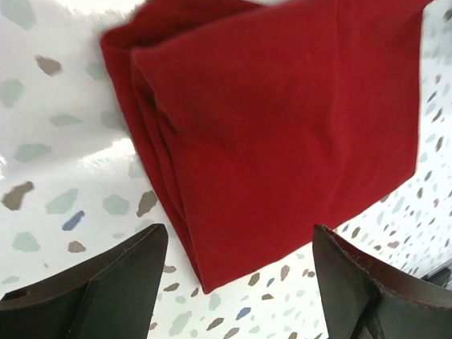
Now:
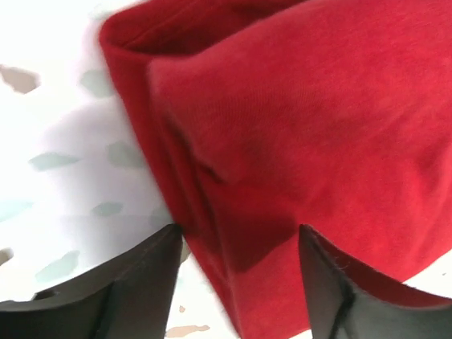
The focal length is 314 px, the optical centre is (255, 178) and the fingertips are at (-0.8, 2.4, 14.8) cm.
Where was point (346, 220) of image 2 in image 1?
[269, 171]
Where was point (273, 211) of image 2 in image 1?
[213, 161]
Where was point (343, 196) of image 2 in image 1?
[263, 151]
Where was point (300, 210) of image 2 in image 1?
[233, 159]
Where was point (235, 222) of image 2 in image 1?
[188, 167]
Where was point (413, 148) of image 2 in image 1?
[305, 117]
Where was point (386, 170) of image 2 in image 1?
[290, 133]
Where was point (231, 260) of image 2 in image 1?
[187, 203]
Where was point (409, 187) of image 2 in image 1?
[311, 148]
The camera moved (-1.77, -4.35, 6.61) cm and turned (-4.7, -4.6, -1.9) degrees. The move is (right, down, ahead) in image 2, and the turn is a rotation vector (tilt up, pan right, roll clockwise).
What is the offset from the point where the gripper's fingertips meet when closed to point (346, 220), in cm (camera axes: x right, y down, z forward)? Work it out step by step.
Match in image 1: (269, 171)
Lens distortion: small
With the camera's turn undone = (269, 171) rotated by (4.7, 4.6, 1.9) degrees = (295, 146)
Disparity in y = 146 − 220 = -74 px
Pixels from centre = 146 − 178 = -32 px
Depth = (focal length × move down − pixels from centre × move ahead) / disparity = (314 × (-4.35) − (-32) × 6.61) / (-74) = (-1365.9 − (-211.52)) / (-74) = -1154.38 / (-74) = 15.6 cm
Right of the camera = (x − centre x) × depth / focal length = (346 − 255) × 15.6 / 314 = 4.5 cm
Down from the camera = (y − centre y) × depth / focal length = (220 − 178) × 15.6 / 314 = 2.1 cm
From the fingertips = (right, down, depth) − fingertips = (4.5, 2.1, 15.6) − (-0.8, 2.4, 14.8) = (5.3, -0.3, 0.8) cm
Between the fingers? no
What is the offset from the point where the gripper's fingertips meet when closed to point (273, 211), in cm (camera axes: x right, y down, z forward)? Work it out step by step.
Match in image 1: (213, 161)
Lens distortion: small
With the camera's turn undone = (213, 161) rotated by (4.7, 4.6, 1.9) degrees = (239, 134)
Disparity in y = 134 − 211 = -77 px
Pixels from centre = 134 − 178 = -44 px
Depth = (focal length × move down − pixels from centre × move ahead) / disparity = (314 × (-4.35) − (-44) × 6.61) / (-77) = (-1365.9 − (-290.84)) / (-77) = -1075.06 / (-77) = 14.0 cm
Right of the camera = (x − centre x) × depth / focal length = (273 − 255) × 14.0 / 314 = 0.8 cm
Down from the camera = (y − centre y) × depth / focal length = (211 − 178) × 14.0 / 314 = 1.5 cm
From the fingertips = (right, down, depth) − fingertips = (0.8, 1.5, 14.0) − (-0.8, 2.4, 14.8) = (1.6, -0.9, -0.8) cm
Between the fingers? maybe
